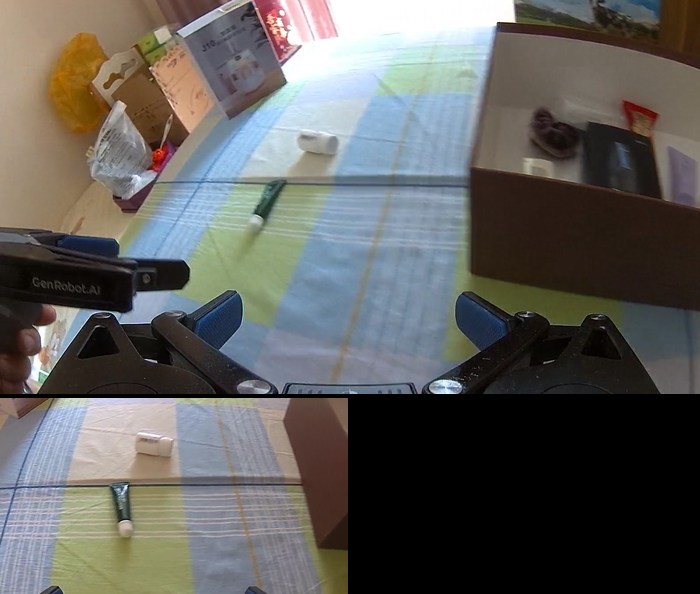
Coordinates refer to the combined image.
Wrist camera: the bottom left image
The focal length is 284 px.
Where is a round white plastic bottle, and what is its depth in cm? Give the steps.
Location: (154, 444)
Edges: (134, 441), (173, 448)
Size in the image = √((173 − 134)² + (448 − 441)²) = 40 px
Real size ≈ 4.9 cm
Depth = focal length × real size / size in the image = 284 × 4.9 / 40 = 34.8 cm
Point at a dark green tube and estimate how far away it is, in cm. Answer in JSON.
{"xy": [122, 506], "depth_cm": 31.9}
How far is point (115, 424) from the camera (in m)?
0.41
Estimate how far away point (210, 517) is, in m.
0.32
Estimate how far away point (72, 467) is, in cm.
35.7
